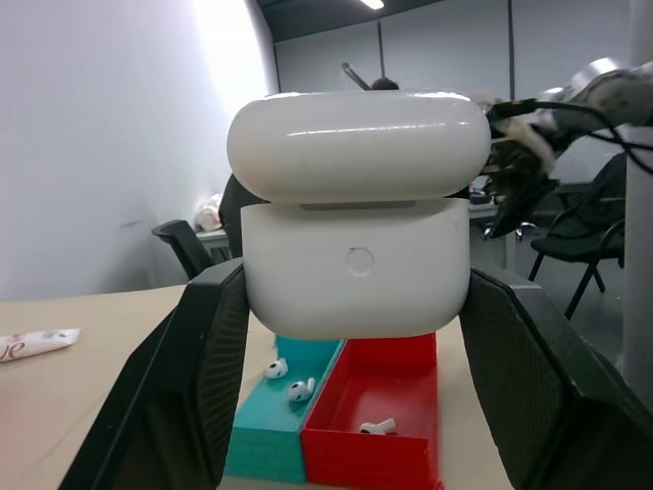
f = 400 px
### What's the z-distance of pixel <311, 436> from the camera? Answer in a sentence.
The camera depth at pixel <311, 436> is 9.3 inches.

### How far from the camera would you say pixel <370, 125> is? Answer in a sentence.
The distance between the camera and pixel <370, 125> comes out to 2.9 inches.

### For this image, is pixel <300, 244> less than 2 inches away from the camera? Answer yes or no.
No

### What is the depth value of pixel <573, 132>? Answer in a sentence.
In this image, the depth of pixel <573, 132> is roughly 14.5 inches.

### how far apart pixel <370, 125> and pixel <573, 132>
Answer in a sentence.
A string stretched from pixel <370, 125> to pixel <573, 132> would measure 14.8 inches.

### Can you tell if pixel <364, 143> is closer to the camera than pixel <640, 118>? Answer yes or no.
Yes

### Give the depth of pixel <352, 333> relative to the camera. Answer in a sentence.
The camera depth at pixel <352, 333> is 3.6 inches.

